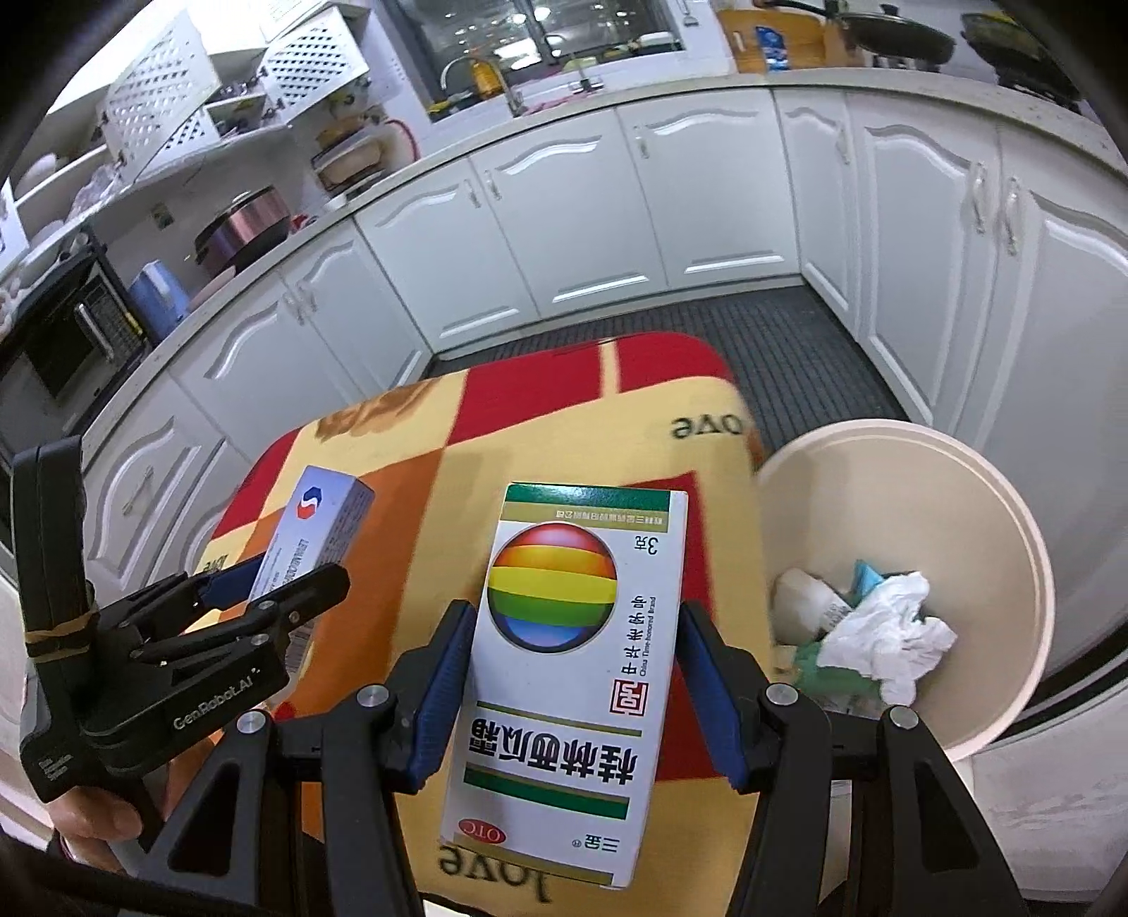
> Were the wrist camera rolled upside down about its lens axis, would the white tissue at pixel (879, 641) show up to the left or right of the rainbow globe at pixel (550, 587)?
left
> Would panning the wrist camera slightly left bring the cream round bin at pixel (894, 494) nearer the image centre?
no
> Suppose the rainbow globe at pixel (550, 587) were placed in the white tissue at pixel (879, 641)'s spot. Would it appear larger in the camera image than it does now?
no
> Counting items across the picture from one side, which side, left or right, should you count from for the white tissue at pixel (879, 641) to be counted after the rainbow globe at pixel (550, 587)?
left
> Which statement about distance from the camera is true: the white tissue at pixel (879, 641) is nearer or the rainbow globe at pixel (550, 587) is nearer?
the rainbow globe is nearer
